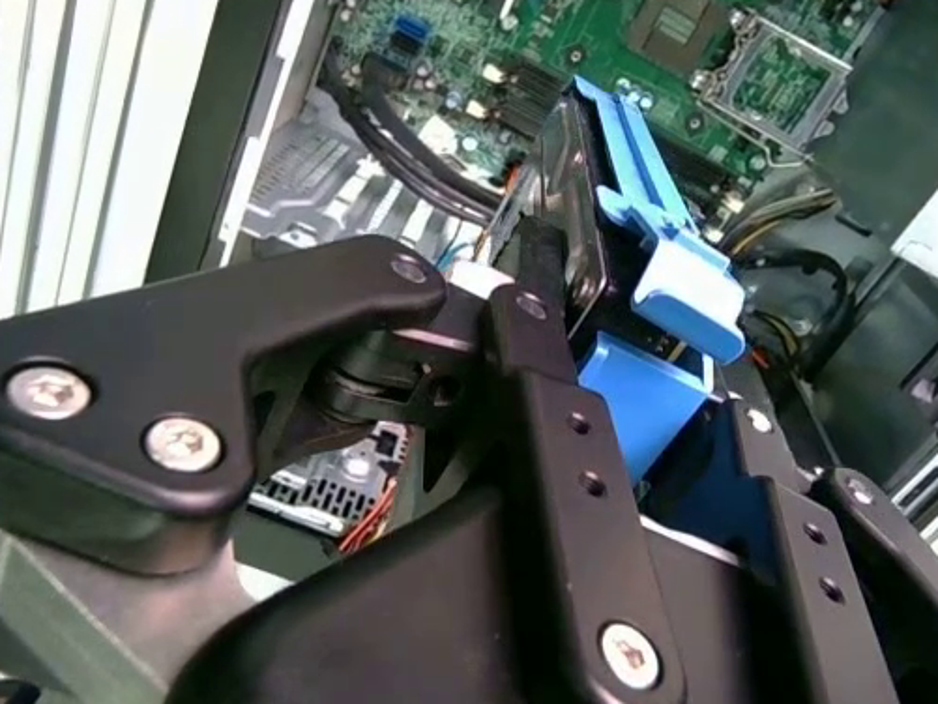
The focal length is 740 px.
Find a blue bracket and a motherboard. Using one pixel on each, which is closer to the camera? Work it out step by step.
Blue bracket: at (686, 294), depth ≈ 12.9 cm
Motherboard: at (727, 23), depth ≈ 37.9 cm
Compare the depths: 12.9 < 37.9
Closer to the camera: blue bracket
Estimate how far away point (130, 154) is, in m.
0.445
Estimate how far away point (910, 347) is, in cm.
39.6
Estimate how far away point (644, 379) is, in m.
0.125
